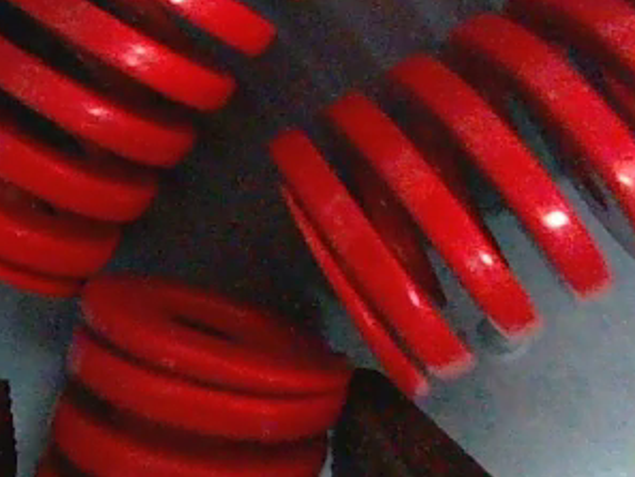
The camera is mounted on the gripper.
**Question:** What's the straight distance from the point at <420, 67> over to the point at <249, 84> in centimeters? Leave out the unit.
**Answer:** 2.8

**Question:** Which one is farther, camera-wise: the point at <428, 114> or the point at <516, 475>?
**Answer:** point at <516, 475>

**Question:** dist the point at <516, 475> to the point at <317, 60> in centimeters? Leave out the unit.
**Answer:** 5.4

